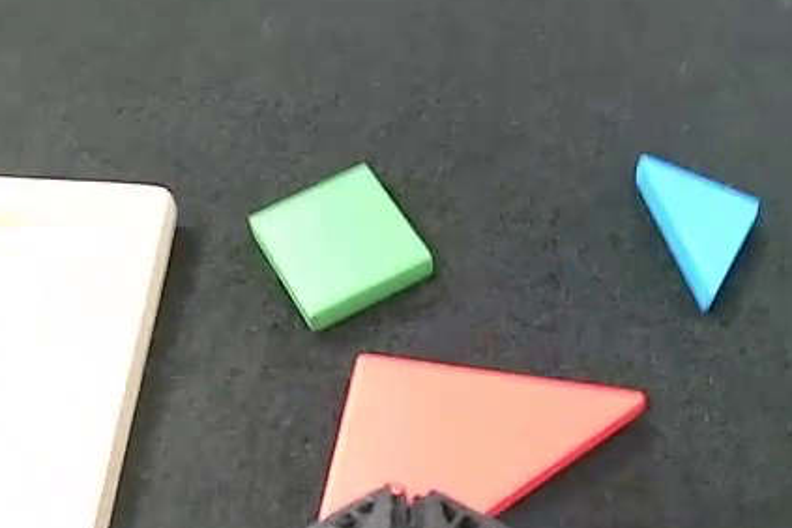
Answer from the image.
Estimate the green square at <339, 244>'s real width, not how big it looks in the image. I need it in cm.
~3.4 centimeters

